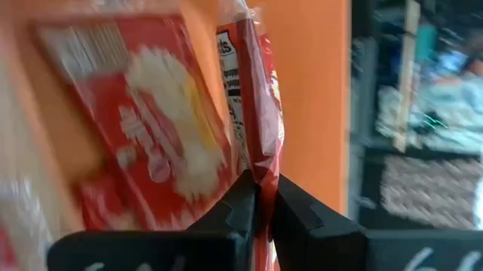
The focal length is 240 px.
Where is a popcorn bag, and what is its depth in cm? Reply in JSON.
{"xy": [119, 55], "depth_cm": 13.8}
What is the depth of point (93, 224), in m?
0.151
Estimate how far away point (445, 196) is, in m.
2.592
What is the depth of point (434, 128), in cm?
252.3
